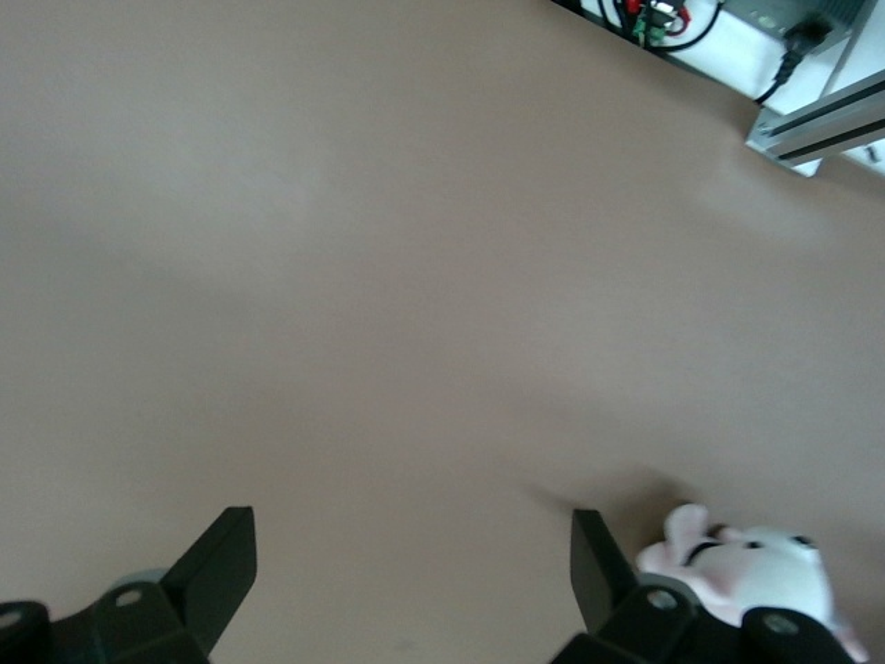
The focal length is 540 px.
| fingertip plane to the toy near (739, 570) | 0.276m |
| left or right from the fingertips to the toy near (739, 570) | right |
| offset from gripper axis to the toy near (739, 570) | 0.259m right / 0.161m down |
